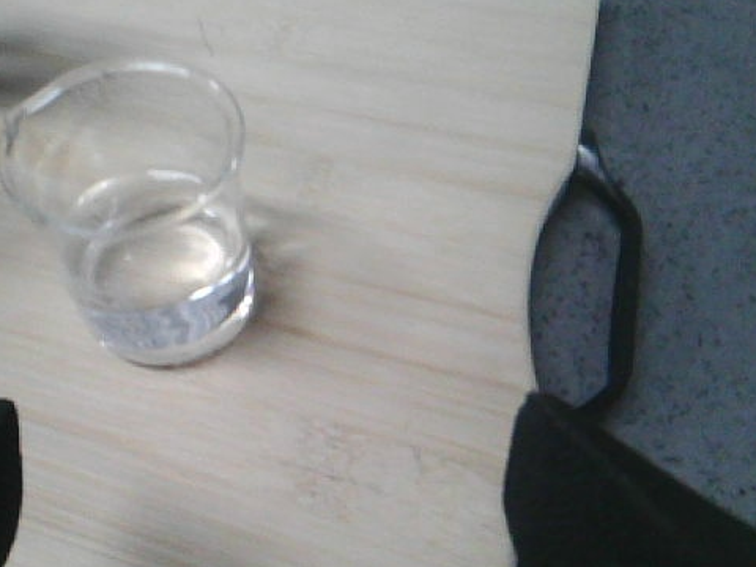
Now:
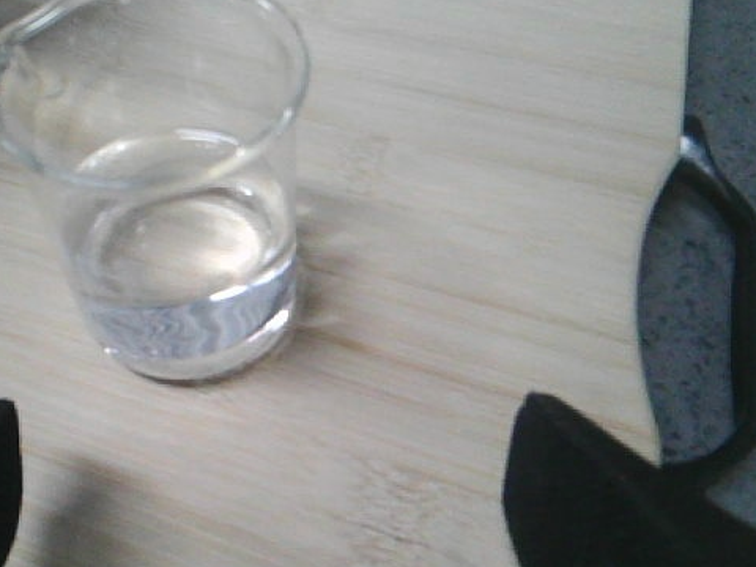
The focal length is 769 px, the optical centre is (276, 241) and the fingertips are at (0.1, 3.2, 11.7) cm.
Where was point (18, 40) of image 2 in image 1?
[23, 119]
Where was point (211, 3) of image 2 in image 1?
[171, 80]
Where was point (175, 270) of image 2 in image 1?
[154, 279]
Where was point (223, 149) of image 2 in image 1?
[187, 186]
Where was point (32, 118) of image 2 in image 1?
[35, 173]
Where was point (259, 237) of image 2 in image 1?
[221, 249]
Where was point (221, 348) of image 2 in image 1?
[192, 339]
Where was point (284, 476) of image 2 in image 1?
[244, 434]
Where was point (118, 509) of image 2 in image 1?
[116, 464]
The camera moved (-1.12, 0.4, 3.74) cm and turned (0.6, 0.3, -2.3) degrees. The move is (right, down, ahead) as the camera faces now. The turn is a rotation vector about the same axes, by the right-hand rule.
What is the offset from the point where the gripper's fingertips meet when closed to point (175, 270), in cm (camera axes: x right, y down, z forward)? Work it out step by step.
Match in image 1: (154, 279)
Lens distortion: small
Without the rotation = (154, 279) rotated by (-0.6, -0.3, 2.3) degrees = (148, 282)
Parallax in x = 148 − 175 = -27 px
Pixels from centre = 148 − 276 = -128 px
Depth = (focal length × move right − pixels from centre × move ahead) / parallax = (769 × (-1.12) − (-128) × 3.74) / (-27) = (-861.28 − (-478.72)) / (-27) = -382.56 / (-27) = 14.2 cm
Right of the camera = (x − centre x) × depth / focal length = (175 − 276) × 14.2 / 769 = -1.9 cm
Down from the camera = (y − centre y) × depth / focal length = (270 − 241) × 14.2 / 769 = 0.5 cm
Offset = (right, down, depth) − fingertips = (-1.9, 0.5, 14.2) − (0.1, 3.2, 11.7) = (-2.0, -2.7, 2.5) cm
Between the fingers? no
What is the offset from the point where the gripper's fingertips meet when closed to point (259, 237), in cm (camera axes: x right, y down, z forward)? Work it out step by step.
Match in image 1: (221, 249)
Lens distortion: small
Without the rotation = (221, 249) rotated by (-0.6, -0.3, 2.3) degrees = (217, 255)
Parallax in x = 217 − 259 = -42 px
Pixels from centre = 217 − 276 = -59 px
Depth = (focal length × move right − pixels from centre × move ahead) / parallax = (769 × (-1.12) − (-59) × 3.74) / (-42) = (-861.28 − (-220.66)) / (-42) = -640.62 / (-42) = 15.3 cm
Right of the camera = (x − centre x) × depth / focal length = (259 − 276) × 15.3 / 769 = -0.3 cm
Down from the camera = (y − centre y) × depth / focal length = (237 − 241) × 15.3 / 769 = -0.1 cm
Offset = (right, down, depth) − fingertips = (-0.3, -0.1, 15.3) − (0.1, 3.2, 11.7) = (-0.4, -3.3, 3.6) cm
Between the fingers? no
